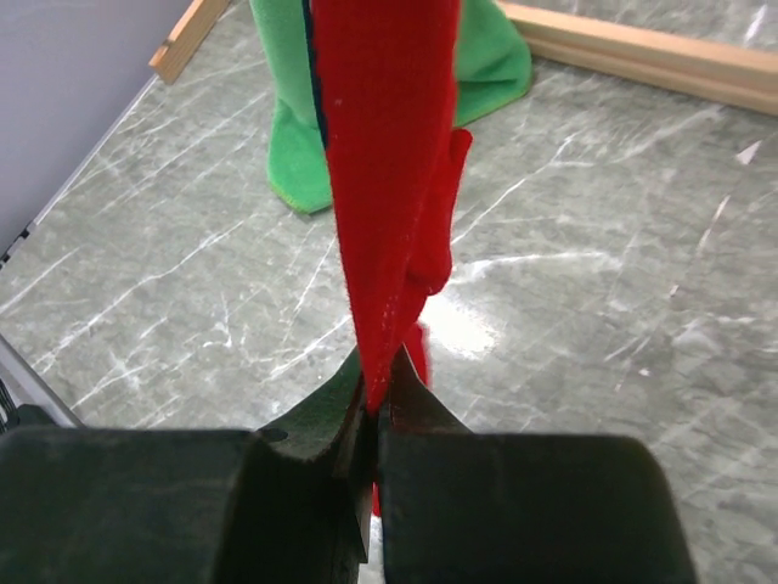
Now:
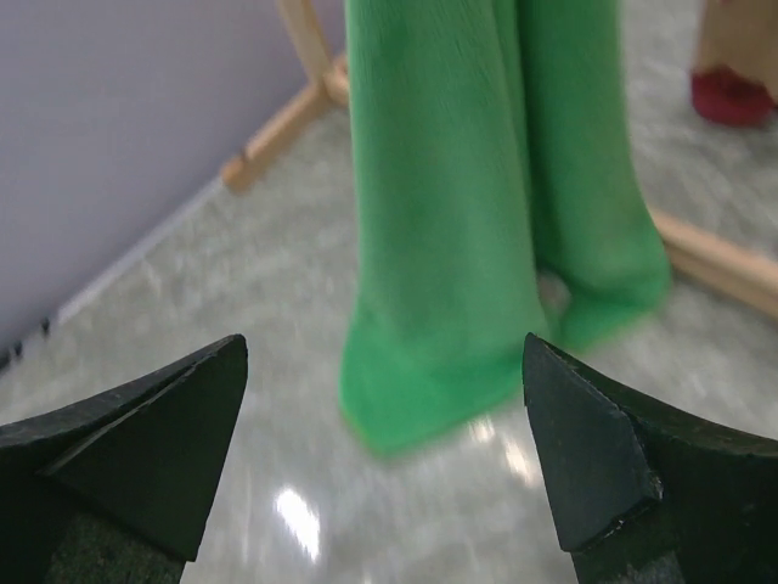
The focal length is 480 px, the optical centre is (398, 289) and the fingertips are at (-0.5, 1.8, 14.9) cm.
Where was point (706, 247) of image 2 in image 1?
[557, 22]
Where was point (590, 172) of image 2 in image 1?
out of view
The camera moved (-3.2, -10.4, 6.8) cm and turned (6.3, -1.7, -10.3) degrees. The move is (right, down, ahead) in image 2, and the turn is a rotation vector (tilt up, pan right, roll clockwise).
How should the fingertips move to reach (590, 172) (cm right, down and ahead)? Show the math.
Same point in image 1: out of view, so can't triangulate
Estimated depth: about 24.3 cm
Right of the camera = (x - centre x) * depth / focal length = (590 - 398) * 24.3 / 480 = 9.7 cm
Down from the camera = (y - centre y) * depth / focal length = (172 - 289) * 24.3 / 480 = -5.9 cm
From the fingertips = (right, down, depth) - fingertips = (9.7, -5.9, 24.3) - (-0.5, 1.8, 14.9) = (10.2, -7.7, 9.4) cm
Would closing now pinch that exact spot? no
